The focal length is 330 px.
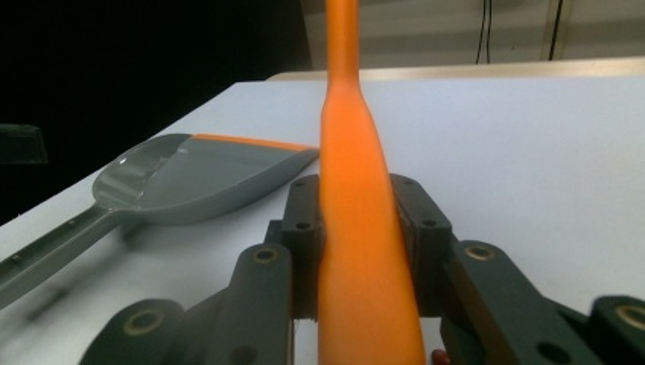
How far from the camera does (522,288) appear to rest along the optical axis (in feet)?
0.190

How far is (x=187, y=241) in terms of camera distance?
0.238 meters

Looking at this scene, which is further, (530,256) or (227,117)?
(227,117)

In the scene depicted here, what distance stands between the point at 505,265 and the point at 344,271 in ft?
0.108

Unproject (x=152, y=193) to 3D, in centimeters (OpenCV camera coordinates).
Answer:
(-15.2, 1.1, 29.6)

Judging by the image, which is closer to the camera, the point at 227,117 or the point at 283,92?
the point at 227,117

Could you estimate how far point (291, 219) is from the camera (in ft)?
0.267

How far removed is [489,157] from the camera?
0.239m

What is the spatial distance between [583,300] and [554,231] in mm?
42

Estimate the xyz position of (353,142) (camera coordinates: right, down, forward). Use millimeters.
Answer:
(10, -12, 101)

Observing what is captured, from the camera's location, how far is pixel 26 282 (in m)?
0.189

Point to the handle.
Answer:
(358,152)

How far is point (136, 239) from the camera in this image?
25.2 cm

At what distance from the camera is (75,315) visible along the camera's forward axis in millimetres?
203

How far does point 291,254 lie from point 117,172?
28.8 centimetres

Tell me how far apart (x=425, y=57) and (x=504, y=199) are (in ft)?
4.318

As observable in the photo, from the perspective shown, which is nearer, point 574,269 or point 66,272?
point 574,269

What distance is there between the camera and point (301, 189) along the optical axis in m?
0.102
